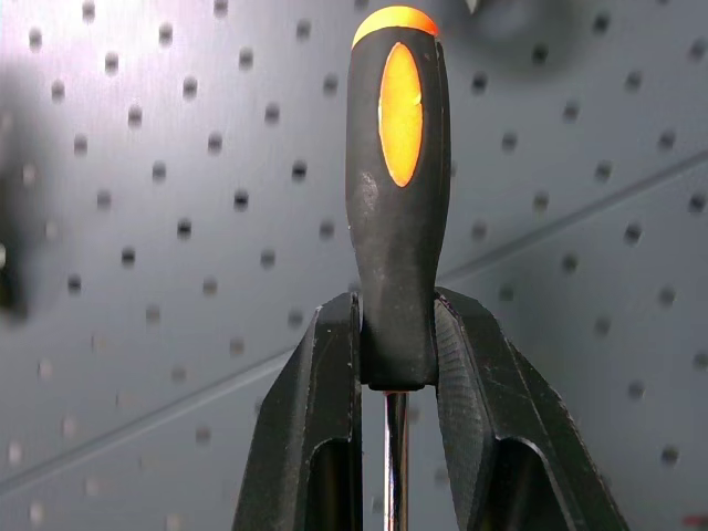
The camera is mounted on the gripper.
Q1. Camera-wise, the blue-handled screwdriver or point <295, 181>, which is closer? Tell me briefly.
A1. I can't answer that: there isn't a blue-handled screwdriver in the photo.

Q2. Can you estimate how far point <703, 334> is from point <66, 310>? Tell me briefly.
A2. About 10.8in, straight-line.

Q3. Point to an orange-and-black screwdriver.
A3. <398, 166>

